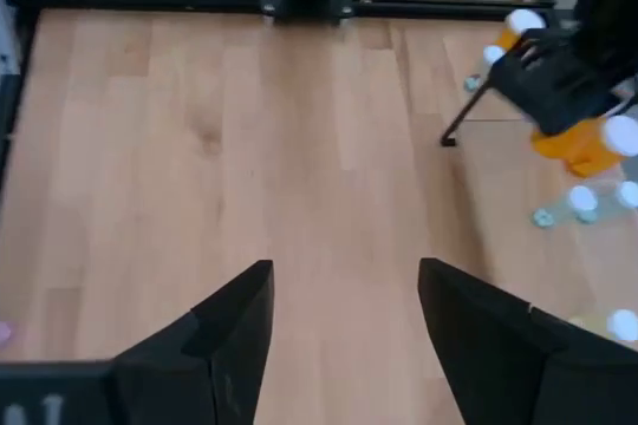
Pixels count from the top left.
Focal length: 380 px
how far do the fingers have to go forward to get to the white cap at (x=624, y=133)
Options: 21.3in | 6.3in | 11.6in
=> 11.6in
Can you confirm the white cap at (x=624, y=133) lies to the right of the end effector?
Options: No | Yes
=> Yes
